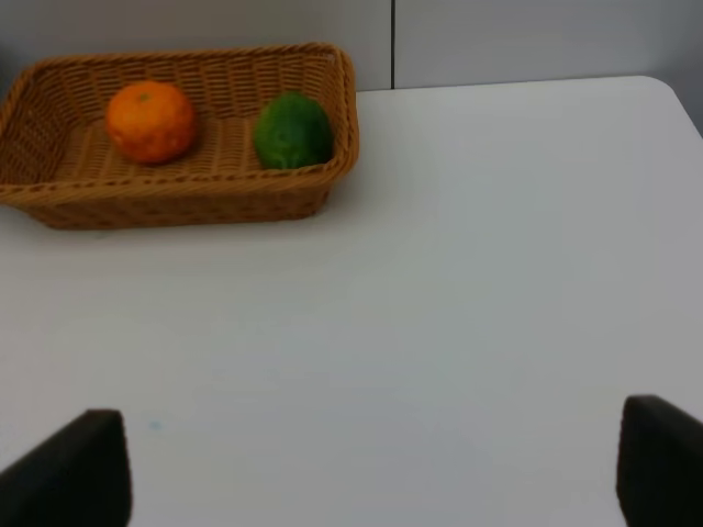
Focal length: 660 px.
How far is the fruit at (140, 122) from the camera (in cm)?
52.7
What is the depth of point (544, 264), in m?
0.496
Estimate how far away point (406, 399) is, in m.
0.420
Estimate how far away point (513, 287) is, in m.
0.481
